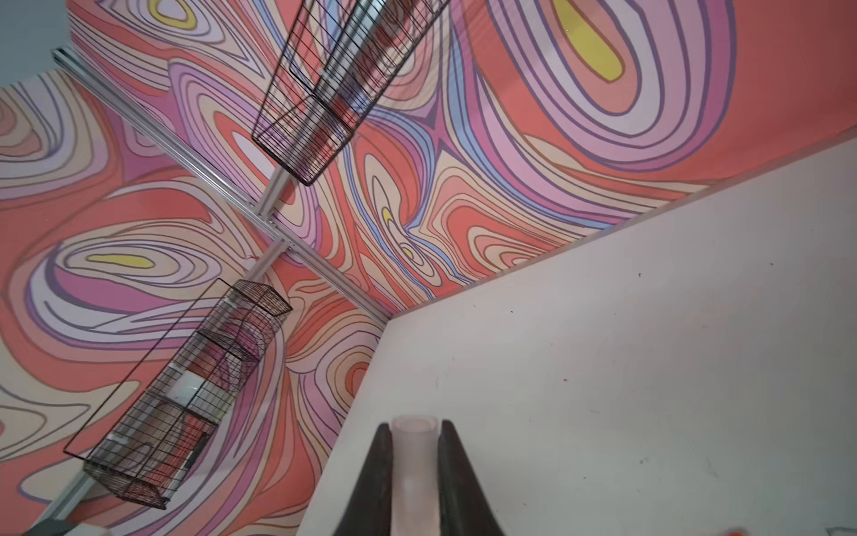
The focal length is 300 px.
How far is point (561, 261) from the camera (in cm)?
50.4
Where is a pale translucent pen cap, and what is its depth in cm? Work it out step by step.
Position in the image: (414, 463)
Edges: (392, 475), (438, 475)
Apparent size = 438 - 392 = 46 px
Actual size ≈ 1.1 cm
Depth = focal length · actual size / apparent size = 300 · 1.1 / 46 = 7.2 cm
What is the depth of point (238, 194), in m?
0.793
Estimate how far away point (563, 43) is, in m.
0.369
